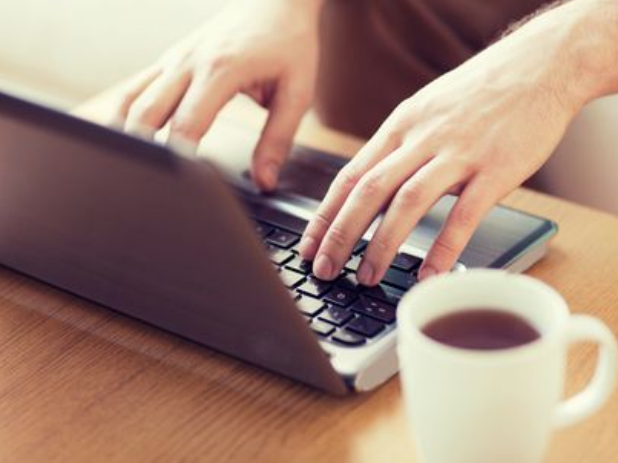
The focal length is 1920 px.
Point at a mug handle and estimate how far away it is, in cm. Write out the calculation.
Pixel: (600, 374)
Edge pixels: (577, 422), (600, 321)
Apparent size = √((600 − 577)² + (422 − 321)²) = 104 px
Physical size ≈ 6.0 cm
Depth = focal length × physical size ÷ apparent size = 1920 × 6.0 ÷ 104 = 110.8 cm
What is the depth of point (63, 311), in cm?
134.0
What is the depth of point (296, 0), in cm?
162.1
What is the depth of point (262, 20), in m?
1.577
